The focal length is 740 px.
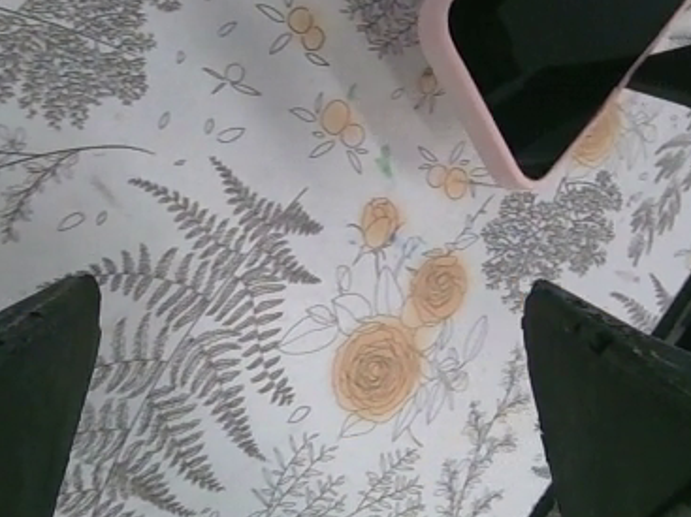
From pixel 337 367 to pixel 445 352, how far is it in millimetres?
50

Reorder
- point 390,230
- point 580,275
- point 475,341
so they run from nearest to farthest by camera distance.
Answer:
point 390,230 → point 475,341 → point 580,275

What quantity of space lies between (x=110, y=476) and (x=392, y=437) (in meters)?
0.110

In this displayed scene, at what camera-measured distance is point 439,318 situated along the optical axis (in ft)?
0.989

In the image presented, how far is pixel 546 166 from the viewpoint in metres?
0.251

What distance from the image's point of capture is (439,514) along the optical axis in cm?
31.6

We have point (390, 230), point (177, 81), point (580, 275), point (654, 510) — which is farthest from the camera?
point (580, 275)

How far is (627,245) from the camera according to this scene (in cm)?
35.2

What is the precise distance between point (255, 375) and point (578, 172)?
0.562 ft

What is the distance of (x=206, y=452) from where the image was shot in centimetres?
25.9

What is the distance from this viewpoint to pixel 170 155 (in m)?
0.237

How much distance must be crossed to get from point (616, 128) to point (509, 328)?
0.106 meters

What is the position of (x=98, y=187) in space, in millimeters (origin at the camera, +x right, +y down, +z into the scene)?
(-78, -23, 227)

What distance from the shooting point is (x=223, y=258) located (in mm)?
252

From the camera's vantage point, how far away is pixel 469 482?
32.2 centimetres

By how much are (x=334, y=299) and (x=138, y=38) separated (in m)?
0.116

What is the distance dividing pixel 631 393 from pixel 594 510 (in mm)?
25

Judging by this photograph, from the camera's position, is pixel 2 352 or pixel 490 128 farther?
pixel 490 128

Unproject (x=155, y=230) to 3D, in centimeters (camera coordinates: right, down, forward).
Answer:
(-6.2, -0.9, 23.8)

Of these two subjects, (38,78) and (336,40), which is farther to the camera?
(336,40)

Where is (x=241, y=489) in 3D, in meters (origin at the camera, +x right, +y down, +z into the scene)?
(-0.037, 0.083, 0.268)

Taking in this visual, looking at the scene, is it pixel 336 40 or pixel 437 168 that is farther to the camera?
pixel 437 168

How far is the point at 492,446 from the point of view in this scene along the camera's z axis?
1.068 ft
